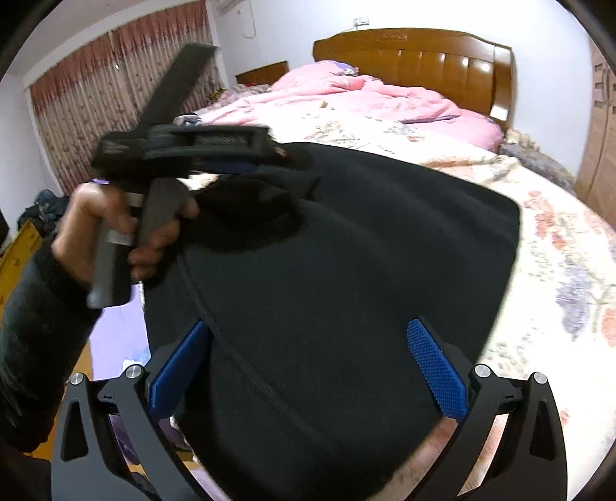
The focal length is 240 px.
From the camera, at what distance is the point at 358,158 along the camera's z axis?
0.684 ft

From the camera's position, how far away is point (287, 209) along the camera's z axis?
0.589 feet

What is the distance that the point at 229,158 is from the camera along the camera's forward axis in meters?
0.124

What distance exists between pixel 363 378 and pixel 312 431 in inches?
1.28

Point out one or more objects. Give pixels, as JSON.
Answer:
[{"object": "wooden headboard", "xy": [416, 50]}]

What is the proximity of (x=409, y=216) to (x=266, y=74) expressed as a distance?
3.373 metres

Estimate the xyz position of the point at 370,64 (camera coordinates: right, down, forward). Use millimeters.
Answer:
(462, -1488, 1352)

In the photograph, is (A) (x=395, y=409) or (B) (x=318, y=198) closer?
(A) (x=395, y=409)

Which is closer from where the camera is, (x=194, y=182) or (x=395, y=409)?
(x=395, y=409)

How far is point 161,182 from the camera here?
144mm

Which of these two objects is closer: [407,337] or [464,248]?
[407,337]

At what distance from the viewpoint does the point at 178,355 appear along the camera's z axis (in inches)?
3.09

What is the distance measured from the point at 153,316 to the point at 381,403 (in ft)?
0.486

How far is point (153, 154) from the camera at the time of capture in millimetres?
106

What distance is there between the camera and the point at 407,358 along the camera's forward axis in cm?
10.0

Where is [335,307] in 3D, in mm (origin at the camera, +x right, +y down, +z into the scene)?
(13, 26, 120)

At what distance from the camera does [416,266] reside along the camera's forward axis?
13.1 cm

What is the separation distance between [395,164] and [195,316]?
0.658ft
